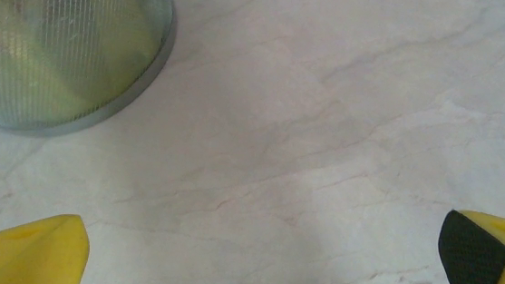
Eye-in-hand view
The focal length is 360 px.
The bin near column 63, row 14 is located eight inches from the end effector's fingertips.
